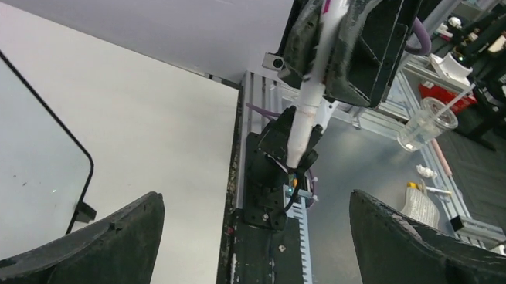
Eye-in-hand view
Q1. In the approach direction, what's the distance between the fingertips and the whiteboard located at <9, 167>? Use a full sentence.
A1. For the fingertips to be even with the whiteboard located at <9, 167>, the arm must advance 4.3in.

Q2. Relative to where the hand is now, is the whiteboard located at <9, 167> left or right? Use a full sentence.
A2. To reach the whiteboard located at <9, 167>, the hand has to go left.

